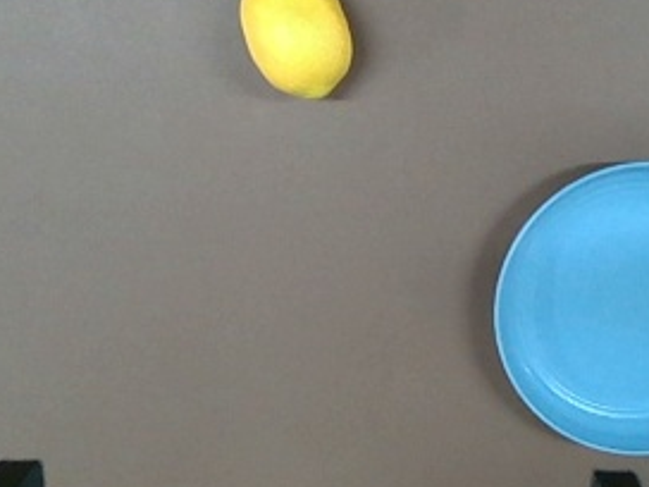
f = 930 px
distance camera the spot at <323, 130>
Approx. 611 mm
Please tell me the depth of the spot at <638, 282> as seen from the camera.
Approx. 613 mm
Give me the range from the camera to the spot at <490, 337>.
Approx. 635 mm
please estimate depth for the spot at <330, 294>
Approx. 636 mm
What depth would a depth sensor at the camera report for the spot at <58, 51>?
Approx. 610 mm
The spot at <103, 17> — depth?
Approx. 604 mm
